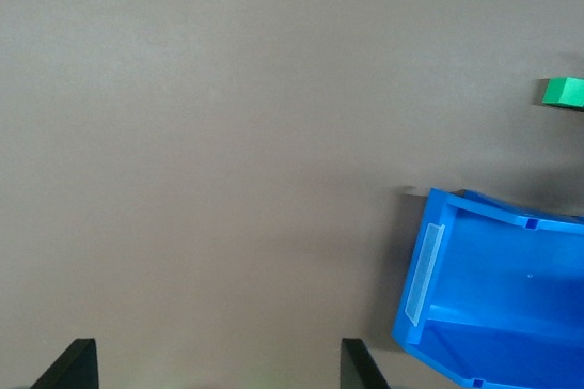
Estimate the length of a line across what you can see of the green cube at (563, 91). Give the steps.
Actual span ≈ 3.9 cm
Opposite edges: (563, 77), (563, 106)
Span in the image = 106 - 77 = 29 px
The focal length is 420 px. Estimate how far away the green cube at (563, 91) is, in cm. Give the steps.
Distance from the camera = focal length × actual span / span in the image = 420 × 3.9 / 29 = 56.5 cm
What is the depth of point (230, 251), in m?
0.670
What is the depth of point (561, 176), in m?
0.622
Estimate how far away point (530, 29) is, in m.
0.572
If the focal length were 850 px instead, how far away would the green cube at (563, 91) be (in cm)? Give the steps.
Distance from the camera = focal length × actual span / span in the image = 850 × 3.9 / 29 = 114.3 cm
